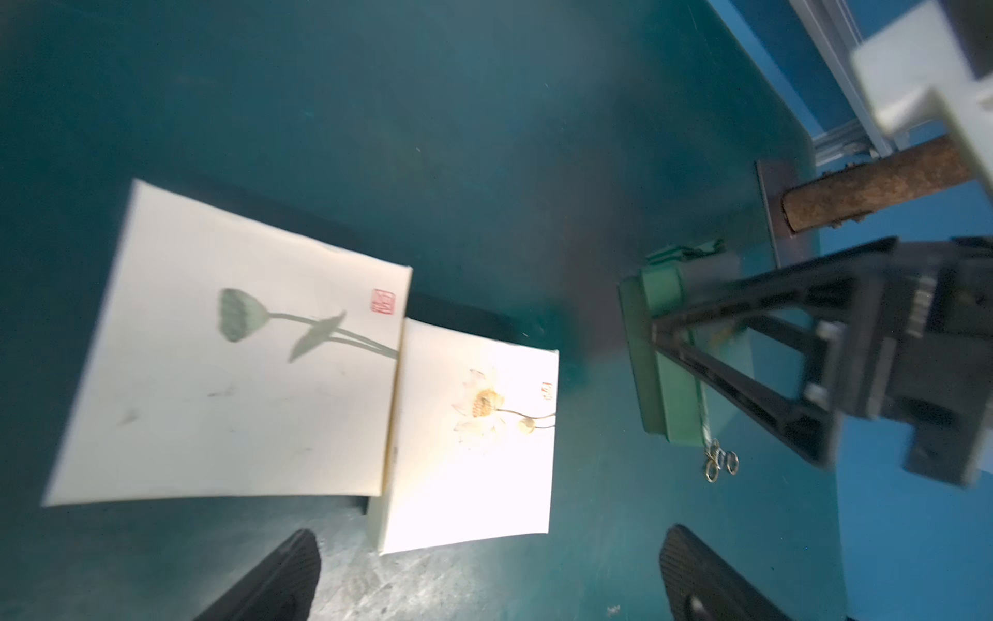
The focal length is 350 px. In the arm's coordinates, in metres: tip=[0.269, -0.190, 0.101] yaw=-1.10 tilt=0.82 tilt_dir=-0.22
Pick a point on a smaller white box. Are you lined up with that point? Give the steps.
Smaller white box: pixel (467, 488)
Spot straight below the gripper: (417, 480)
Error right in the image ≈ 0.023 m
Error up in the image ≈ -0.006 m
Image right, in the arm's axes = (cos(yaw), sin(yaw)) = (cos(-1.10), sin(-1.10)) = (0.454, -0.891)
Image up, in the arm's axes = (-sin(yaw), cos(yaw)) = (0.891, 0.454)
Move = error right × image right + error up × image up = 0.023 × (0.454, -0.891) + (-0.006) × (0.891, 0.454) = (0.005, -0.023) m
Target = tip + move = (0.269, -0.190) + (0.005, -0.023) = (0.274, -0.213) m
Distance to move = √(0.005² + (-0.023)²) = 0.024 m
Lined up (within 0.02 m)? 0.024 ≥ 0.02, so no
